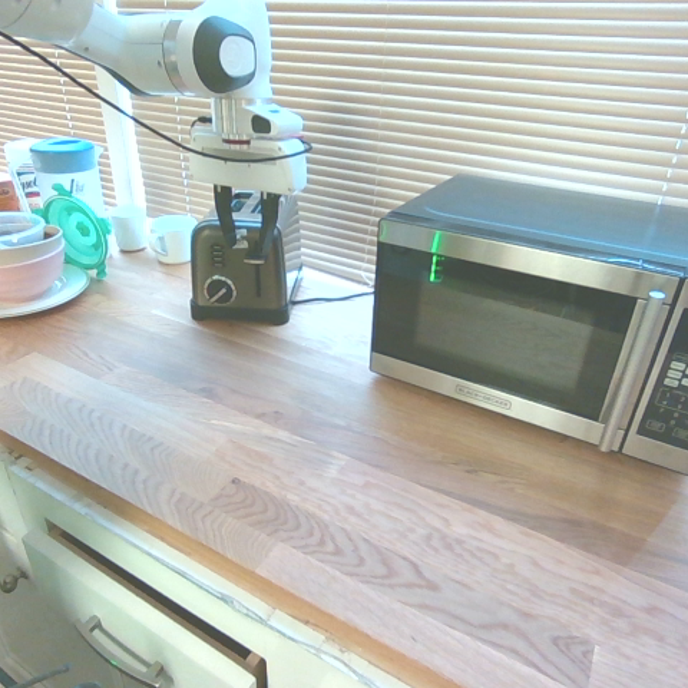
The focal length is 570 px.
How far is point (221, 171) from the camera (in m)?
0.85
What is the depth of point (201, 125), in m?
0.86
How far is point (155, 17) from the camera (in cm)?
68.4
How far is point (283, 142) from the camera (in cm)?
76.1
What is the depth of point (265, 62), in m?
0.76
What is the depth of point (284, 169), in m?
0.78
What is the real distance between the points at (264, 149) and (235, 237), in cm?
16.5
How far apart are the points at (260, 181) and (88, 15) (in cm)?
32.8
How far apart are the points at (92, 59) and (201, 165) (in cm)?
22.2
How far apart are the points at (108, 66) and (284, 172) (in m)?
0.25
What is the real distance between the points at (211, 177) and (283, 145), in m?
0.15
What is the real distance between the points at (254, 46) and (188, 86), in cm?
9.9
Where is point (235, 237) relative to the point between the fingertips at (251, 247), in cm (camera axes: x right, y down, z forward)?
-2.7, -1.9, 1.6
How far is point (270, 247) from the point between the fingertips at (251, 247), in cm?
4.5
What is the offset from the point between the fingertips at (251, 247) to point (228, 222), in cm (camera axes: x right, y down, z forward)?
-3.5, -3.7, -0.6
